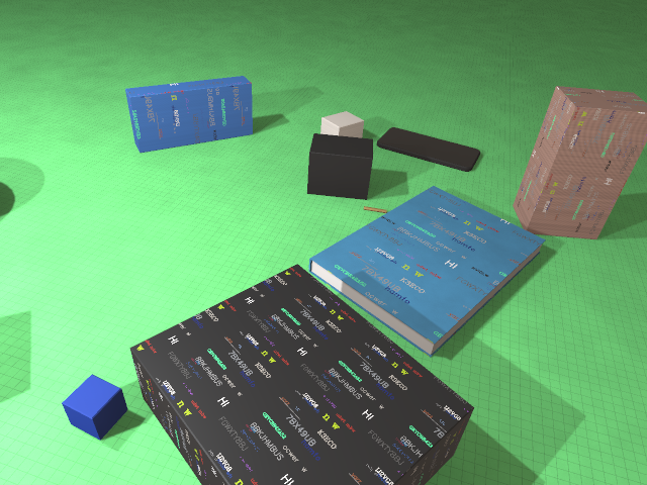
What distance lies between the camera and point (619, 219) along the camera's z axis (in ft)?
2.21

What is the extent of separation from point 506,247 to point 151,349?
1.336 feet

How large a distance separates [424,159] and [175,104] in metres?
0.39

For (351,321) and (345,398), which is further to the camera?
(351,321)

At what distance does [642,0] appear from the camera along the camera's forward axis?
6.786 ft

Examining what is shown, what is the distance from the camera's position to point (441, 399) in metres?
0.34

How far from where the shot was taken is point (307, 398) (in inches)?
13.33

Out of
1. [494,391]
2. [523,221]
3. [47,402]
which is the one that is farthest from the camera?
[523,221]

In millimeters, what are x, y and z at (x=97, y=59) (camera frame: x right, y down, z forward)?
(-481, -391, 1041)

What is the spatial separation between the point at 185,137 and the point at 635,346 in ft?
2.10

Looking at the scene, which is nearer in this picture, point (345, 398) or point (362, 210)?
point (345, 398)

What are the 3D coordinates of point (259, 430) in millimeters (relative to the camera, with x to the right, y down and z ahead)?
(-42, 122, 317)

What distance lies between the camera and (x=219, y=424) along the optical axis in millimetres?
318

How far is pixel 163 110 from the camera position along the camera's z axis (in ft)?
2.33

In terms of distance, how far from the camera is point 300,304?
41.0cm

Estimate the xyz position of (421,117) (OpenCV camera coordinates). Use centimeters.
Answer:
(18.1, -23.2, 90.8)

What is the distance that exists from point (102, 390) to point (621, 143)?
1.894 feet

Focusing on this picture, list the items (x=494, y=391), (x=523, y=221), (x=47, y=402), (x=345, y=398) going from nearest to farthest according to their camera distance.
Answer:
(x=345, y=398) < (x=47, y=402) < (x=494, y=391) < (x=523, y=221)

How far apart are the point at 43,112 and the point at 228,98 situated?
330 millimetres

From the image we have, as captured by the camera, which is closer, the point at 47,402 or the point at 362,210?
the point at 47,402

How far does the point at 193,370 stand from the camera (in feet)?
1.15

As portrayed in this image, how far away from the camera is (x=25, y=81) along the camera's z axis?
91.8 centimetres

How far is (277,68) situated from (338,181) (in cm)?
53.0
